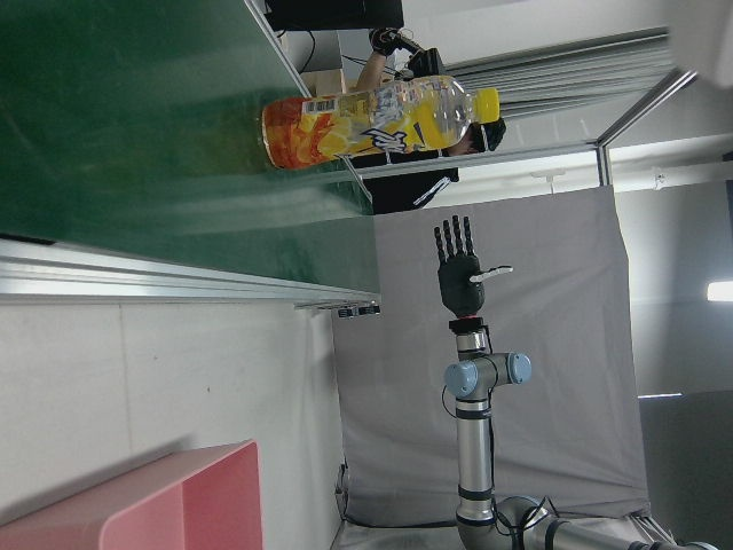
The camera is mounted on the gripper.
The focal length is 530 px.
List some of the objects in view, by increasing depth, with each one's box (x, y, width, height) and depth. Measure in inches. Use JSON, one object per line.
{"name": "plastic drink bottle", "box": [262, 76, 237, 92], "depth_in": 19.5}
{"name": "pink plastic bin", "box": [0, 441, 263, 109], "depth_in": 26.3}
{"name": "gray curtain", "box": [333, 188, 315, 339], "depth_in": 64.0}

